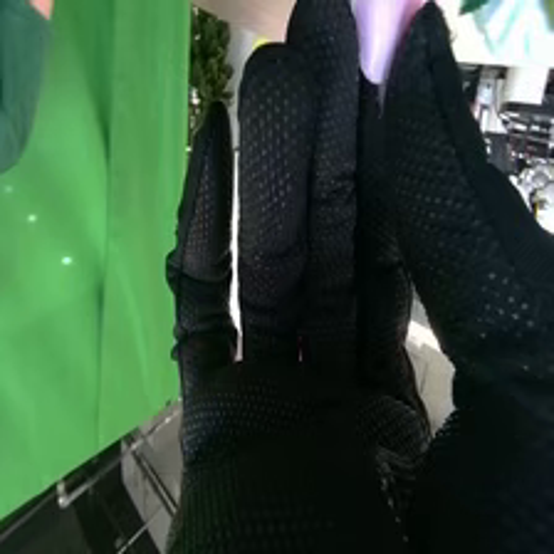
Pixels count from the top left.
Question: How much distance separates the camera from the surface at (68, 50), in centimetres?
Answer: The camera is 95.4 cm from the surface at (68, 50).

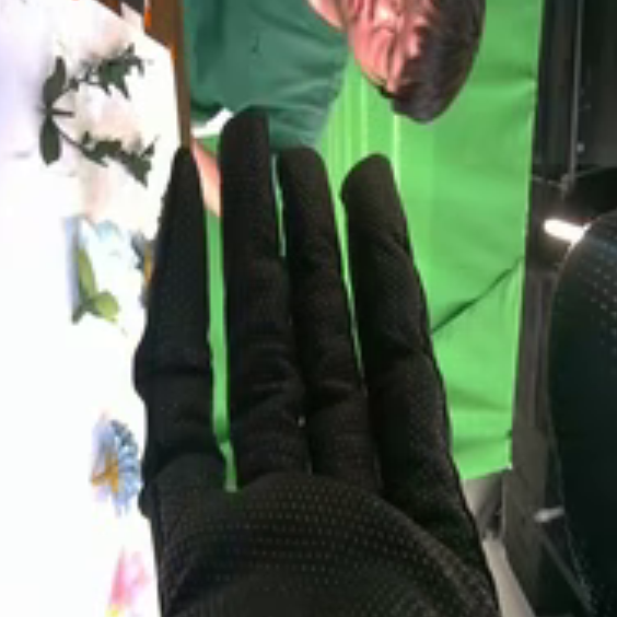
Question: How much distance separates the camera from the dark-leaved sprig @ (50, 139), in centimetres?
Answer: The camera is 20.7 cm from the dark-leaved sprig @ (50, 139).

